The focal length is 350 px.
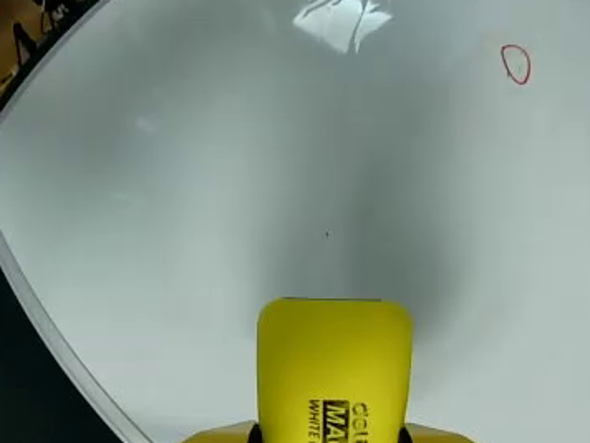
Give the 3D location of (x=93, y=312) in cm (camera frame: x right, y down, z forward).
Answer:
(-12.5, 5.0, 18.5)

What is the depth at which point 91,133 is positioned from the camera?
8.33 inches

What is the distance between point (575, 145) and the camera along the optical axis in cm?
17.6

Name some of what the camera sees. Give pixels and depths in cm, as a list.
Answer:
- eraser (335, 417): 9.2 cm

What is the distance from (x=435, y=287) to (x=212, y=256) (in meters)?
0.12

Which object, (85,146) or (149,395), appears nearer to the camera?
(149,395)

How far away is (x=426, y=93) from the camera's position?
19.1cm

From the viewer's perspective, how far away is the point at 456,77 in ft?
0.63

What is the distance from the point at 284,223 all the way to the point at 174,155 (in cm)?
8.0

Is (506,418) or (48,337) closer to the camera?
(506,418)

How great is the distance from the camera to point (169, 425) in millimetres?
166

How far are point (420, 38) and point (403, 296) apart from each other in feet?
0.55

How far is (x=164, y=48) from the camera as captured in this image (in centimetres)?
21.9

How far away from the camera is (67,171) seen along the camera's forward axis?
20.8cm

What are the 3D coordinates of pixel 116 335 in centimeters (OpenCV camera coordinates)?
(-10.7, 6.3, 18.0)

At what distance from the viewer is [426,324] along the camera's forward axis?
0.17 metres

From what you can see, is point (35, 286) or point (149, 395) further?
point (35, 286)

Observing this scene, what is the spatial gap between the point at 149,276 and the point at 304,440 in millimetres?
132
